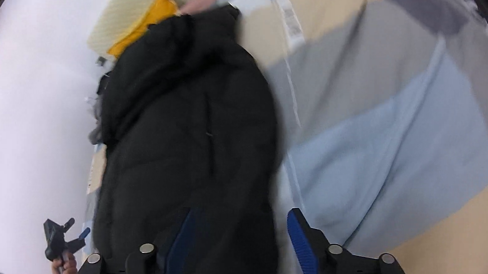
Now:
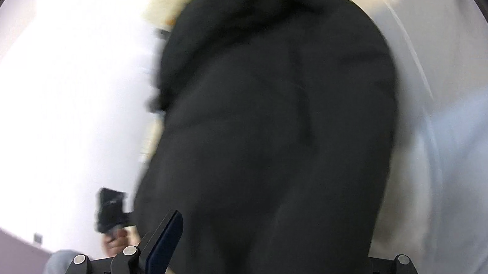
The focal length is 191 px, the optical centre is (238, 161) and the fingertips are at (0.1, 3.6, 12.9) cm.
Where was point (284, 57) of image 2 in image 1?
[200, 109]
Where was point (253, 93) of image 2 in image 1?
[177, 141]
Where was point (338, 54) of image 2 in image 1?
[238, 110]
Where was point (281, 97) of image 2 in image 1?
[195, 144]
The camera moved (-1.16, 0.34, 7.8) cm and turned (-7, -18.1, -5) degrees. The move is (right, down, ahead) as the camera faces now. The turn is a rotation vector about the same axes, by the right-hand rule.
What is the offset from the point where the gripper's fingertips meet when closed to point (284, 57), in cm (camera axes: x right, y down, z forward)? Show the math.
Same point in image 1: (200, 109)
Lens distortion: too large to triangulate
Depth: about 17.1 cm
Right of the camera: about 4.8 cm
Down from the camera: about -10.8 cm
Offset = (right, down, depth) - fingertips = (4.8, -10.8, 17.1) - (0.1, 3.6, 12.9) = (4.7, -14.4, 4.2) cm
Between the fingers? no
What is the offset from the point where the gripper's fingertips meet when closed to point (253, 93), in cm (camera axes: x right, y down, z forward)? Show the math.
Same point in image 1: (177, 141)
Lens distortion: too large to triangulate
Depth: about 16.7 cm
Right of the camera: about 1.4 cm
Down from the camera: about -6.3 cm
Offset = (right, down, depth) - fingertips = (1.4, -6.3, 16.7) - (0.1, 3.6, 12.9) = (1.3, -9.9, 3.8) cm
Between the fingers? no
